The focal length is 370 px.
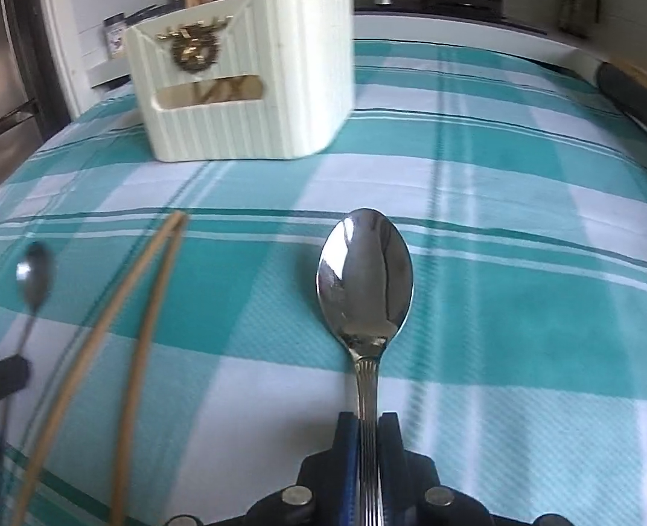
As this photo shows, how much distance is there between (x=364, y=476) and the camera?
0.105 meters

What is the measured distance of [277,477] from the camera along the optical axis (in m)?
0.110

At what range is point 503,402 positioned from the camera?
0.393 feet

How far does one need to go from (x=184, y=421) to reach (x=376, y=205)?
0.501 feet

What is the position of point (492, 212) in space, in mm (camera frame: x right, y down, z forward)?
(98, -32, 202)

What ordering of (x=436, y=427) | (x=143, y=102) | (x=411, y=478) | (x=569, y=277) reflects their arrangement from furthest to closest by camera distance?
(x=143, y=102)
(x=569, y=277)
(x=436, y=427)
(x=411, y=478)

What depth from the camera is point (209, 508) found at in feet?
0.337

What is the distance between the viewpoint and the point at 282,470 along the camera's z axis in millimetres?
111

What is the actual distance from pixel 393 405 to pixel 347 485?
2.17 inches

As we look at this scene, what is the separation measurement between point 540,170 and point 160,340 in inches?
10.62

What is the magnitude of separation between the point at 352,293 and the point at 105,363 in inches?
4.76

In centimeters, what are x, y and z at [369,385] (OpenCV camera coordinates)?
(1.6, 4.4, 12.9)

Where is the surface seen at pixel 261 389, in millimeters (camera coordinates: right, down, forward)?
(-25, 48, 136)

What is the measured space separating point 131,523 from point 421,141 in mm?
297

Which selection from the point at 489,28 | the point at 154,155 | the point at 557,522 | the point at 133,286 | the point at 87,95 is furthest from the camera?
the point at 87,95

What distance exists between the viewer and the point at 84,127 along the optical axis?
463mm

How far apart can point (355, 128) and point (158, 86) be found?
6.42 inches

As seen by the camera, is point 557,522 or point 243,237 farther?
point 243,237

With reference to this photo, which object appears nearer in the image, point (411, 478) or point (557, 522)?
point (557, 522)

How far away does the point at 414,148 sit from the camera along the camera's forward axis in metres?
0.264

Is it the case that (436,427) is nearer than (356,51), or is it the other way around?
(436,427)

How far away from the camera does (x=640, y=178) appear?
0.238 meters

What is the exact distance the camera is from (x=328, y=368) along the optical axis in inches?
5.52
